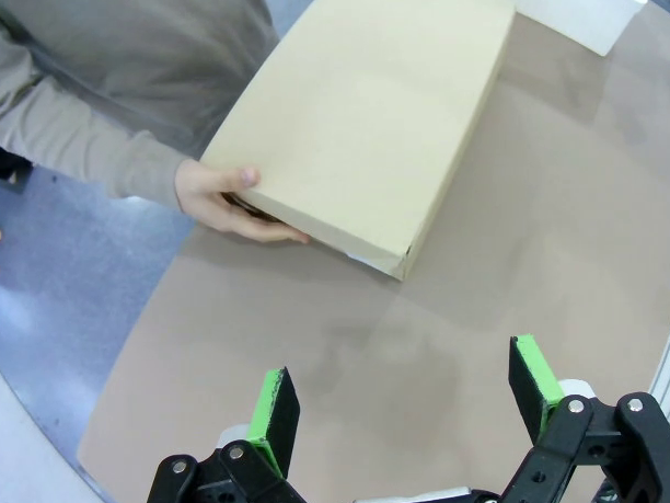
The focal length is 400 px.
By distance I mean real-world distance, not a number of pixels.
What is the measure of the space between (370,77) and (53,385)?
191.6 cm

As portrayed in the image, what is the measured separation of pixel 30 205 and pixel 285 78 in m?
2.116

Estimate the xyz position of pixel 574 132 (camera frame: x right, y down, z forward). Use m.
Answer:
(0.318, -0.160, 0.446)

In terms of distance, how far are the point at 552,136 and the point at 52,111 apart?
0.606 m

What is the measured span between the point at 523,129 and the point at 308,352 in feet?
1.257

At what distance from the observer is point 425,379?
1.329 feet

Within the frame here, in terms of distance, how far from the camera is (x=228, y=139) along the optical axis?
14.22 inches

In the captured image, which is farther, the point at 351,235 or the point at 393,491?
the point at 393,491

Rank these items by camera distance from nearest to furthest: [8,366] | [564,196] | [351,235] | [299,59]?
[351,235] < [299,59] < [564,196] < [8,366]

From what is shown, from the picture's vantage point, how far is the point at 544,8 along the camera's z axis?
457 millimetres

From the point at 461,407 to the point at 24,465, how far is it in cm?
216.8

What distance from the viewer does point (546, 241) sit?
0.421m

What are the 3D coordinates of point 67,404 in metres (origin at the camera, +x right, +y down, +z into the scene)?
(-1.221, 0.690, 1.423)

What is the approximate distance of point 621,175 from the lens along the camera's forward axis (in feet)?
1.390

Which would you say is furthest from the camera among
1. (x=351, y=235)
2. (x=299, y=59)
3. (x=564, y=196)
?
(x=564, y=196)

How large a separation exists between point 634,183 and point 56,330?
6.823ft

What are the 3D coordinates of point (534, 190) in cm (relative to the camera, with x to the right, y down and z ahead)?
(24.2, -7.5, 43.6)

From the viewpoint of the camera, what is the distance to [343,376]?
1.370ft

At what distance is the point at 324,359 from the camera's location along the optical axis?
0.424 metres

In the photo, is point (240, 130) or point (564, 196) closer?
point (240, 130)

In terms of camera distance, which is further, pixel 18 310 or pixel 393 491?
pixel 18 310

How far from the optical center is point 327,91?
36.2 cm

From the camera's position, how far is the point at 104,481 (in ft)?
1.375
